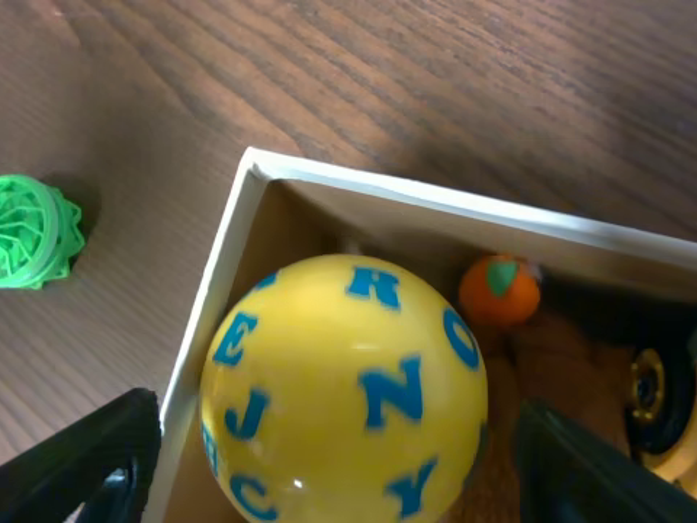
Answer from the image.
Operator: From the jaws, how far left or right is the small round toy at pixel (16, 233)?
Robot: left by 5.4in
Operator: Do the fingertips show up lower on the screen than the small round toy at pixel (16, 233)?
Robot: yes
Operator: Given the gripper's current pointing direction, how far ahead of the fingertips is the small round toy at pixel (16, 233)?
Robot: roughly 4.6in
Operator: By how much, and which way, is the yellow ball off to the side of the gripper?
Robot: right by 0.1in
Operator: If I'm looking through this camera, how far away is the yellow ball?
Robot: roughly 3.3in
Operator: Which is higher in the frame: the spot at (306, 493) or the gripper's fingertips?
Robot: the gripper's fingertips
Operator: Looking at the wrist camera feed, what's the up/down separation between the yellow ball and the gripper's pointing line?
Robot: up by 0.6in
